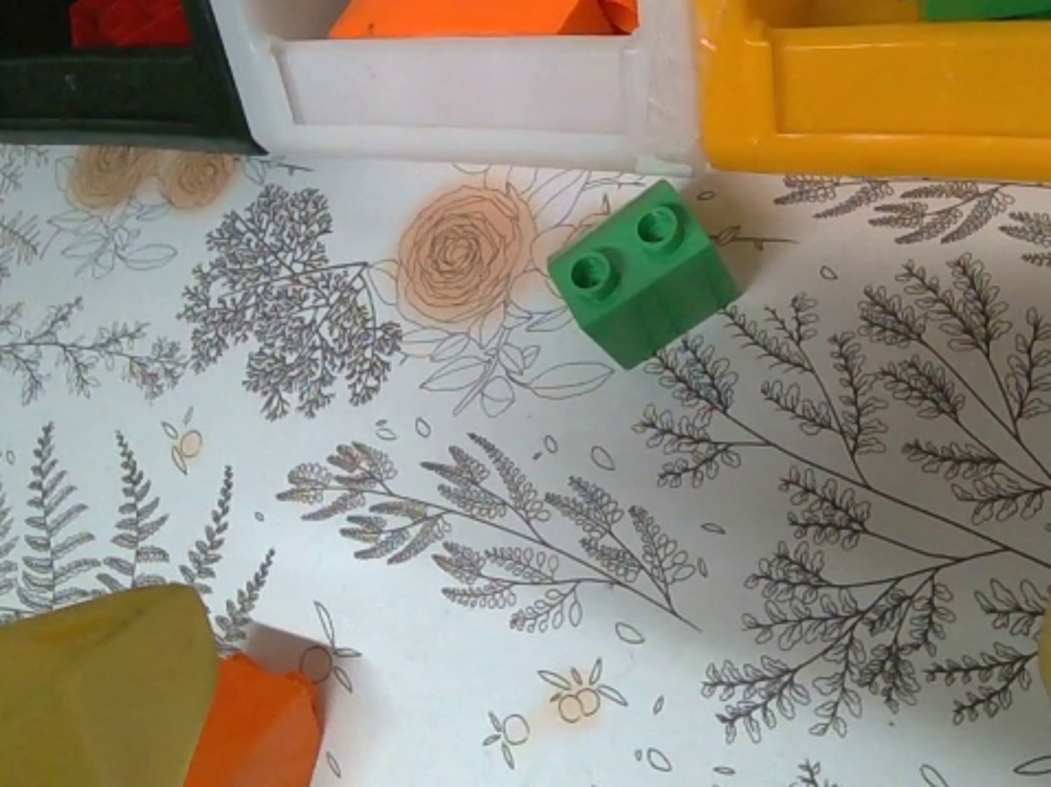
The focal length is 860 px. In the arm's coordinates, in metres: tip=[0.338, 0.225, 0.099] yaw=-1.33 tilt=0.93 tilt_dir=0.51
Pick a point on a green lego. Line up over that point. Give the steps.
Green lego: pixel (647, 275)
Going straight down, the gripper lands at: (772, 654)
Gap right in the image ≈ -0.013 m
Gap up in the image ≈ 0.069 m
Image right, in the arm's axes = (cos(yaw), sin(yaw)) = (cos(-1.33), sin(-1.33)) = (0.238, -0.971)
Image up, in the arm's axes = (-sin(yaw), cos(yaw)) = (0.971, 0.238)
Move = gap right × image right + gap up × image up = -0.013 × (0.238, -0.971) + 0.069 × (0.971, 0.238) = (0.064, 0.029) m
Goal = tip + move = (0.338, 0.225) + (0.064, 0.029) = (0.402, 0.254) m
Distance to move = √(0.064² + 0.029²) = 0.070 m
Lined up before moving (within 0.02 m)? 0.070 ≥ 0.02, so no
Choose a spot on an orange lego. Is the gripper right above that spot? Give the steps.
Orange lego: pixel (249, 746)
Going straight down, the gripper lands at: (772, 654)
Gap right in the image ≈ -0.103 m
Gap up in the image ≈ -0.016 m
Image right, in the arm's axes = (cos(yaw), sin(yaw)) = (cos(-1.33), sin(-1.33)) = (0.238, -0.971)
Image up, in the arm's axes = (-sin(yaw), cos(yaw)) = (0.971, 0.238)
Move = gap right × image right + gap up × image up = -0.103 × (0.238, -0.971) + (-0.016) × (0.971, 0.238) = (-0.040, 0.096) m
Goal = tip + move = (0.338, 0.225) + (-0.040, 0.096) = (0.298, 0.321) m
Distance to move = √((-0.040)² + 0.096²) = 0.104 m
Lined up (within 0.02 m)? 0.104 ≥ 0.02, so no
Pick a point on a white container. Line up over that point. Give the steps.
White container: pixel (434, 100)
Going straight down, the gripper lands at: (772, 654)
Gap right in the image ≈ -0.059 m
Gap up in the image ≈ 0.117 m
Image right, in the arm's axes = (cos(yaw), sin(yaw)) = (cos(-1.33), sin(-1.33)) = (0.238, -0.971)
Image up, in the arm's axes = (-sin(yaw), cos(yaw)) = (0.971, 0.238)
Move = gap right × image right + gap up × image up = -0.059 × (0.238, -0.971) + 0.117 × (0.971, 0.238) = (0.100, 0.085) m
Goal = tip + move = (0.338, 0.225) + (0.100, 0.085) = (0.438, 0.310) m
Distance to move = √(0.100² + 0.085²) = 0.131 m
Lined up before moving (within 0.02 m)? 0.131 ≥ 0.02, so no
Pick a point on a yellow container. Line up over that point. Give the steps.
Yellow container: pixel (964, 108)
Going straight down, the gripper lands at: (772, 654)
Gap right in the image ≈ 0.050 m
Gap up in the image ≈ 0.087 m
Image right, in the arm's axes = (cos(yaw), sin(yaw)) = (cos(-1.33), sin(-1.33)) = (0.238, -0.971)
Image up, in the arm's axes = (-sin(yaw), cos(yaw)) = (0.971, 0.238)
Move = gap right × image right + gap up × image up = 0.050 × (0.238, -0.971) + 0.087 × (0.971, 0.238) = (0.096, -0.028) m
Goal = tip + move = (0.338, 0.225) + (0.096, -0.028) = (0.434, 0.197) m
Distance to move = √(0.096² + (-0.028)²) = 0.100 m
Lined up before moving (within 0.02 m)? 0.100 ≥ 0.02, so no
